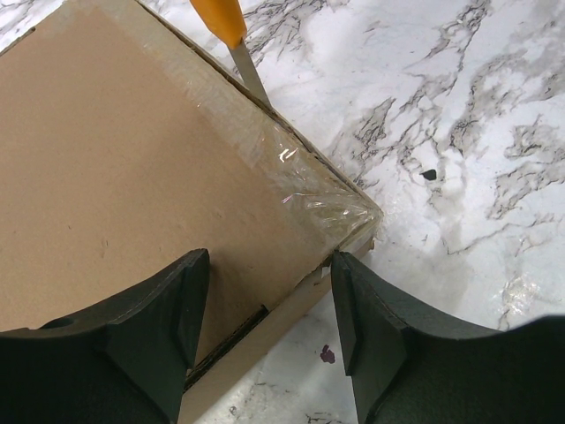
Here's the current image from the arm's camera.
[request] Say how much deeper the spot at (393, 194) sits than the metal blade near (249, 78). Use inches.
[reply] 1.9 inches
[request] Say whether the spot at (471, 293) is located less than 10 inches from the camera that shot this.
[reply] Yes
[request] In terms of distance from the camera, does the spot at (221, 386) exceed the spot at (40, 26)?
[reply] No
[request] Using depth, how far is the metal blade near (249, 78) from the spot at (40, 26), in inches?
[reply] 7.2 inches
[request] Estimate the real-world distance between the spot at (312, 133) and the spot at (393, 194). Use inches.
[reply] 2.7 inches
[request] What's the range from the camera to the spot at (51, 236), in inches?
[reply] 7.0 inches
[request] How far is the spot at (402, 160) from me, looking through this camera, in inches?
[reply] 8.7 inches
